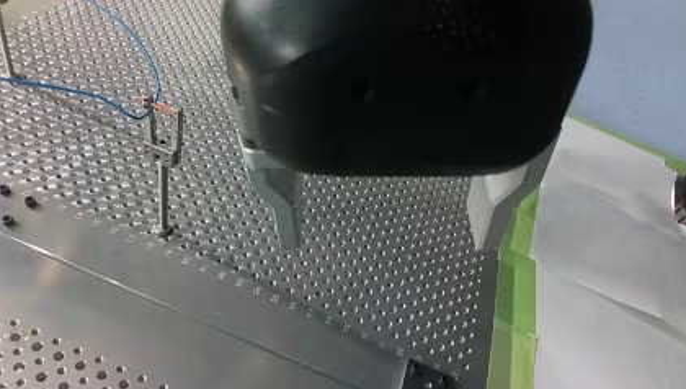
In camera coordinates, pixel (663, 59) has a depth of 1.086m.
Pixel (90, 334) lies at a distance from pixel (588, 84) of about 1.117m.
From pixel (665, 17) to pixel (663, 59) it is 0.089m.
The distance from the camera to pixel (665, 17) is 1.066m.
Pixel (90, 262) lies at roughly 0.486m from the camera.
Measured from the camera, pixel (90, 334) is 0.438m away.
